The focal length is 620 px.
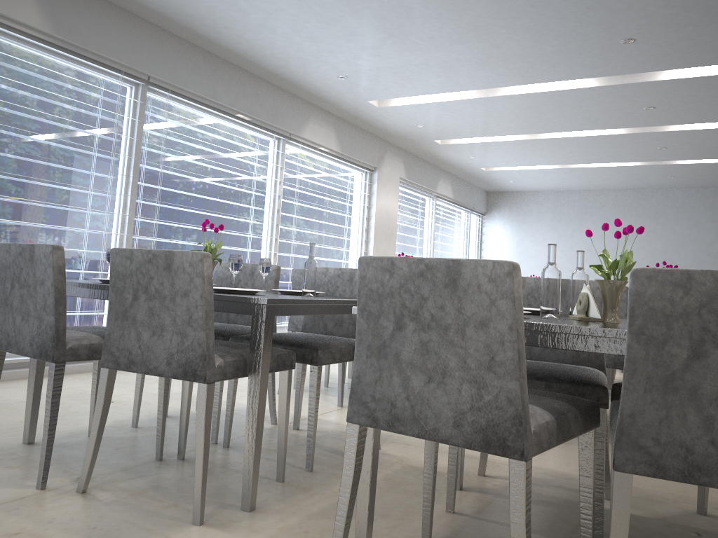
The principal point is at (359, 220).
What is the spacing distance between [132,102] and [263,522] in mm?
3578

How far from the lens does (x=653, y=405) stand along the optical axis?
1.13 metres

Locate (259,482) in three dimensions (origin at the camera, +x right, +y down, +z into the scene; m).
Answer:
(-0.34, 0.89, 2.11)

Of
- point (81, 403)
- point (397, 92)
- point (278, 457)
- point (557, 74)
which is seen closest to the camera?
point (278, 457)

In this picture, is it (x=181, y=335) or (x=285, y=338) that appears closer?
(x=181, y=335)

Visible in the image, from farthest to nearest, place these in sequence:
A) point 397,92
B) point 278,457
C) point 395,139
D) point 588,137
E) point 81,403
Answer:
point 395,139 > point 588,137 > point 397,92 > point 81,403 > point 278,457

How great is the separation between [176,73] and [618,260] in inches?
155

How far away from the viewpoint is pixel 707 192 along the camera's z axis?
9.61 m

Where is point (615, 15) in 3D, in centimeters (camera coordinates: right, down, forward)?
(164, -131, 396)

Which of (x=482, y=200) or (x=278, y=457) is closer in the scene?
(x=278, y=457)

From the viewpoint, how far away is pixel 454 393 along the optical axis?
126 centimetres

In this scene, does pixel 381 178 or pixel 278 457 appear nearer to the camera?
pixel 278 457

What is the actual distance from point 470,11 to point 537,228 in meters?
7.37

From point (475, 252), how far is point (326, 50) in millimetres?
7107

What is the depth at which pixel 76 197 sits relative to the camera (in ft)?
13.8

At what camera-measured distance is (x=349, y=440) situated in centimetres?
140

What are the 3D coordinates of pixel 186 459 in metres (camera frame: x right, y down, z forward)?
(-0.65, 0.90, 2.32)

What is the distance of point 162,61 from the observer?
15.2ft

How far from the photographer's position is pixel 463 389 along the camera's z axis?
1.25m

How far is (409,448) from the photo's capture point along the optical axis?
267 centimetres

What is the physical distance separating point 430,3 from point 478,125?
301 cm

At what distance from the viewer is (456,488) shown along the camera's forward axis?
7.09 feet

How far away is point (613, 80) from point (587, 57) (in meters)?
0.71
